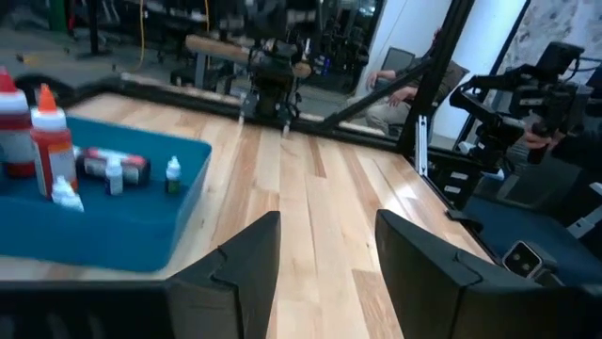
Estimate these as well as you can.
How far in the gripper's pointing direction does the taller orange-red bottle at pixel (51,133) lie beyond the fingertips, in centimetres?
around 20.7 cm
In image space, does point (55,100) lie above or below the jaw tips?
above
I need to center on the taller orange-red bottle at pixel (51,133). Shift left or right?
left
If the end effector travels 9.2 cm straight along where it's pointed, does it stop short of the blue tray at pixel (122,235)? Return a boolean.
true
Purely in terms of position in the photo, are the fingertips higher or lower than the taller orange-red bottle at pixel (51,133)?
lower
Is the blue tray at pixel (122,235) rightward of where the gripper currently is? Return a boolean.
false
